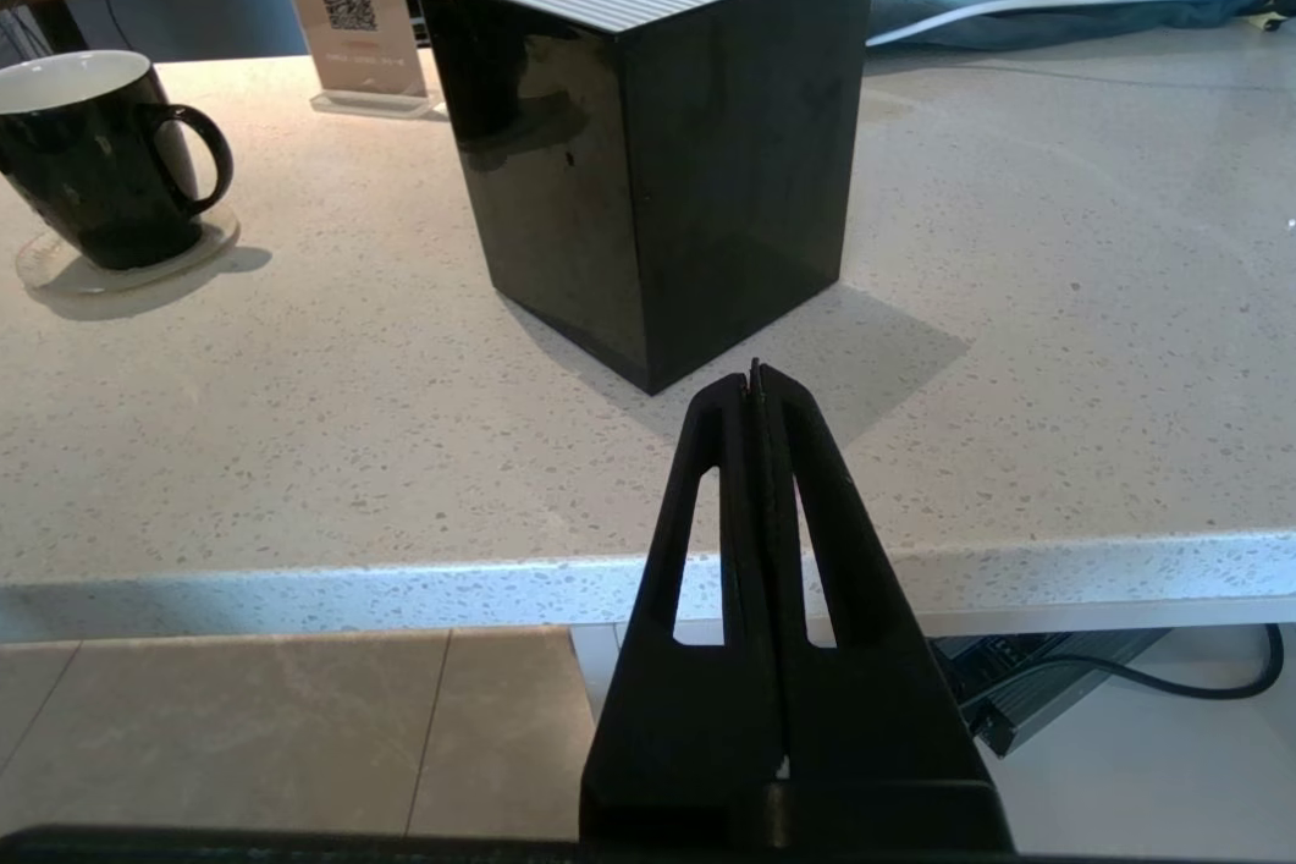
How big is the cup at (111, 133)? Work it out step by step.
True size ~ 9.2 cm
Edge pixels: (35, 210), (158, 86)
Size in the image = sqrt((158 - 35)**2 + (210 - 86)**2) = 175 px
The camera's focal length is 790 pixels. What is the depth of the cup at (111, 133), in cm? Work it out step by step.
Depth = focal length * true size / size in the image = 790 * 9.2 / 175 = 41.5 cm
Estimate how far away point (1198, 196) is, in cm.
45.3
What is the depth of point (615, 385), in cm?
35.0
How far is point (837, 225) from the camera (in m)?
0.37
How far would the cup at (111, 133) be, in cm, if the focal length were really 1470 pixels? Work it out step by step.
Depth = focal length * true size / size in the image = 1470 * 9.2 / 175 = 77.3 cm
